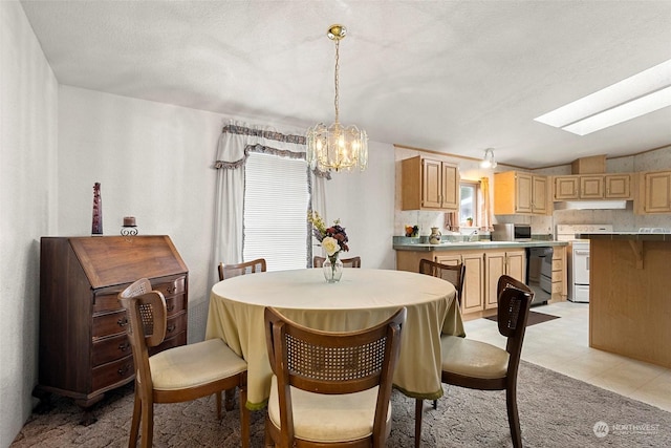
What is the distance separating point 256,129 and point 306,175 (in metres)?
0.76

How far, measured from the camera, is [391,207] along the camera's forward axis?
4.65m

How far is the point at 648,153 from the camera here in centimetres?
556

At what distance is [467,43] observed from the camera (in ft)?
7.99

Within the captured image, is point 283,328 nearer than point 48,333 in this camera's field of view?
Yes

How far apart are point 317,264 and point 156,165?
5.86 ft

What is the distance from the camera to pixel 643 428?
1.95 meters

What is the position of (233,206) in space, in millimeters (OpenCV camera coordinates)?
(-1040, -181, 3361)

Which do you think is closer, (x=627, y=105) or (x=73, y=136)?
(x=73, y=136)

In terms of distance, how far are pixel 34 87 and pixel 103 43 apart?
510 mm

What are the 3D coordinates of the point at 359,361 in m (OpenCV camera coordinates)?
(0.08, 0.47, 1.14)

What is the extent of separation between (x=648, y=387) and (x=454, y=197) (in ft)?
9.56

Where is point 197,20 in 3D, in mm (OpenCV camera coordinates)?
(-852, -1258, 2043)

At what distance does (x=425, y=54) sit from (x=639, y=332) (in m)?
3.11

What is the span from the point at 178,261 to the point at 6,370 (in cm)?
114

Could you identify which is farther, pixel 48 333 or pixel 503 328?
pixel 48 333

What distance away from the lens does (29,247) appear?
82.2 inches

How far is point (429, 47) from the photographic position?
2453mm

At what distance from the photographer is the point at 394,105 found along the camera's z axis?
3.43 m

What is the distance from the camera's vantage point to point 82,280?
204 cm

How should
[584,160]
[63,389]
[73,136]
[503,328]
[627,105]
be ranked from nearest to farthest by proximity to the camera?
[503,328], [63,389], [73,136], [627,105], [584,160]

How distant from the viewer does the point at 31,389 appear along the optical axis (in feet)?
6.97

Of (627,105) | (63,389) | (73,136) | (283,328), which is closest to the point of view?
(283,328)
